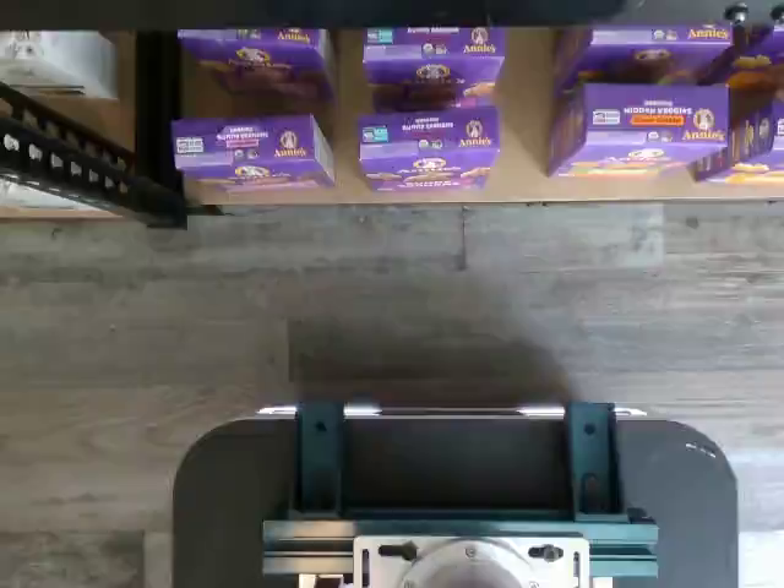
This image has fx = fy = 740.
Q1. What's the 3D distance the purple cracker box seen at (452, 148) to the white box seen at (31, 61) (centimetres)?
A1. 44.2

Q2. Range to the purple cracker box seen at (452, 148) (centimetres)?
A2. 72.1

